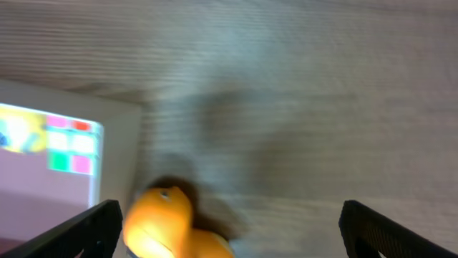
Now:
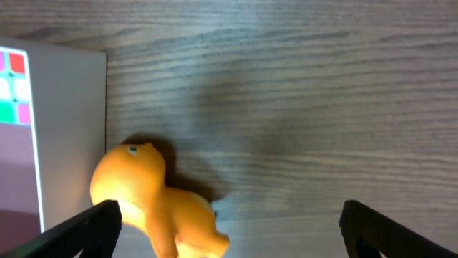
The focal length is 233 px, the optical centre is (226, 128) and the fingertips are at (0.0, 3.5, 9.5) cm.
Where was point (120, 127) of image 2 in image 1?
[150, 169]
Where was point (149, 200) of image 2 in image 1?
[177, 242]
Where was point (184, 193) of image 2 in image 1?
[207, 233]
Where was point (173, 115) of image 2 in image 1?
[197, 161]
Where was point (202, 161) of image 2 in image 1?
[222, 203]
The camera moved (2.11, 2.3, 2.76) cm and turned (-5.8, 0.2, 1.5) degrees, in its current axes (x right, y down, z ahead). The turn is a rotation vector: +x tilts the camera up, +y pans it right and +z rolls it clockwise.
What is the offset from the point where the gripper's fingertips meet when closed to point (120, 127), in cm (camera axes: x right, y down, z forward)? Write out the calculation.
In image 1: (150, 169)
Lens distortion: small
With the camera's turn undone = (150, 169) rotated by (5.8, -0.2, -1.5) degrees = (151, 147)
Shift in x = 151 - 120 = 31 px
Pixels from centre = 151 - 226 = -75 px
Depth = (focal length * move right - pixels from centre * move ahead) / shift = (233 * 2.11 - (-75) * 2.76) / 31 = (491.63 - (-207)) / 31 = 698.63 / 31 = 22.5 cm
Right of the camera = (x - centre x) * depth / focal length = (120 - 226) * 22.5 / 233 = -10.2 cm
Down from the camera = (y - centre y) * depth / focal length = (127 - 128) * 22.5 / 233 = -0.1 cm
Offset = (right, down, depth) - fingertips = (-10.2, -0.1, 22.5) - (0.0, 3.5, 9.5) = (-10.2, -3.6, 13.0) cm
Between the fingers? no
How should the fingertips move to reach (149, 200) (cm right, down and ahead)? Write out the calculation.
In image 1: (177, 242)
Lens distortion: small
With the camera's turn undone = (177, 242) rotated by (5.8, -0.2, -1.5) degrees = (181, 215)
Shift in x = 181 - 149 = 32 px
Pixels from centre = 181 - 226 = -45 px
Depth = (focal length * move right - pixels from centre * move ahead) / shift = (233 * 2.11 - (-45) * 2.76) / 32 = (491.63 - (-124.2)) / 32 = 615.83 / 32 = 19.2 cm
Right of the camera = (x - centre x) * depth / focal length = (149 - 226) * 19.2 / 233 = -6.3 cm
Down from the camera = (y - centre y) * depth / focal length = (200 - 128) * 19.2 / 233 = 5.9 cm
Offset = (right, down, depth) - fingertips = (-6.3, 5.9, 19.2) - (0.0, 3.5, 9.5) = (-6.3, 2.4, 9.7) cm
Between the fingers? no
